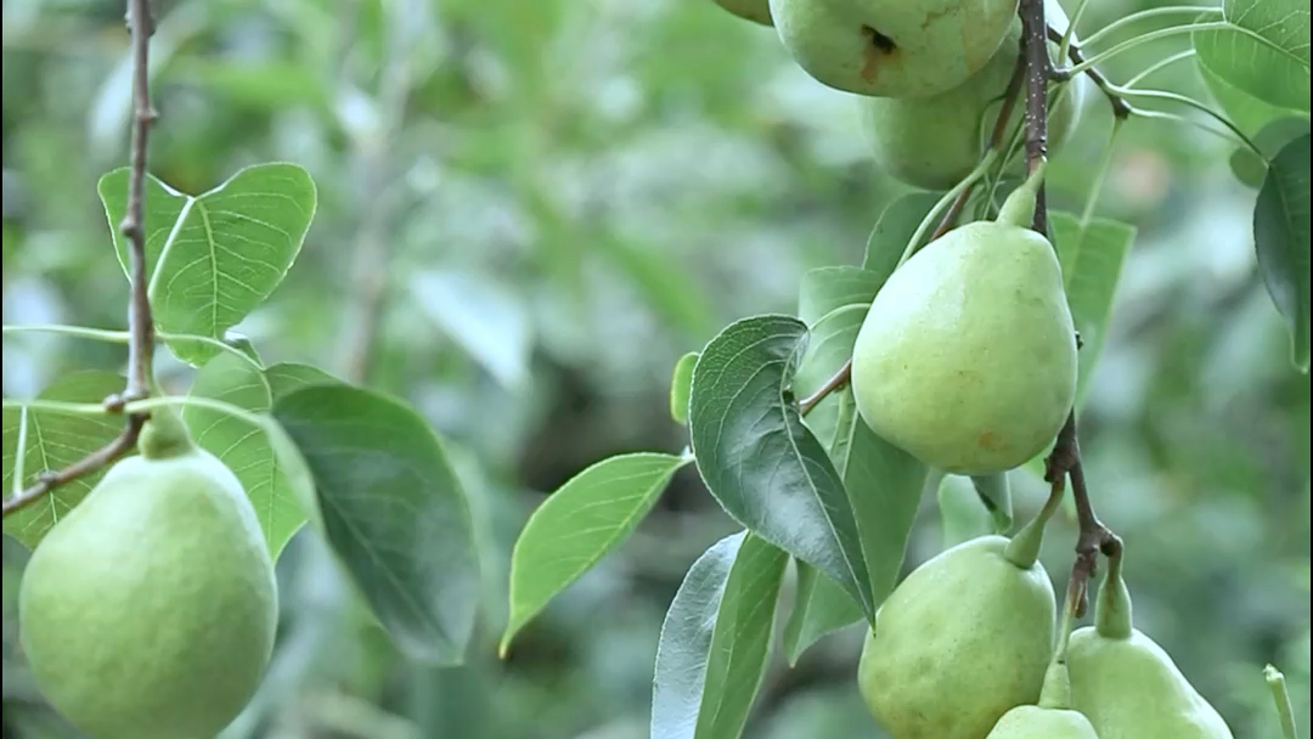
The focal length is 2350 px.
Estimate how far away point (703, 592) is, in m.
0.705
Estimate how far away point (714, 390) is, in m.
0.663
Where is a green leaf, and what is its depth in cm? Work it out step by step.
Pixel: (852, 456)
Edges: (844, 271), (852, 621)
Size in the image = √((852 − 844)² + (621 − 271)²) = 350 px
True size ≈ 10.9 cm
Depth = focal length × true size / size in the image = 2350 × 10.9 / 350 = 73.2 cm
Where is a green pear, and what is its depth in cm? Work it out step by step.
Pixel: (970, 348)
Edges: (934, 466), (1036, 173)
Size in the image = √((1036 − 934)² + (466 − 173)²) = 310 px
True size ≈ 8.2 cm
Depth = focal length × true size / size in the image = 2350 × 8.2 / 310 = 62.2 cm
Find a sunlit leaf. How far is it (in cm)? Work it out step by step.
Pixel: (390, 513)
Edges: (327, 384), (461, 660)
Size in the image = √((461 − 327)² + (660 − 384)²) = 307 px
True size ≈ 7.3 cm
Depth = focal length × true size / size in the image = 2350 × 7.3 / 307 = 55.9 cm
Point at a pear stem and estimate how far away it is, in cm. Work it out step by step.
Pixel: (1032, 535)
Edges: (1014, 563), (1060, 489)
Size in the image = √((1060 − 1014)² + (563 − 489)²) = 87 px
True size ≈ 2.5 cm
Depth = focal length × true size / size in the image = 2350 × 2.5 / 87 = 67.5 cm
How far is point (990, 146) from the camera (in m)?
0.695
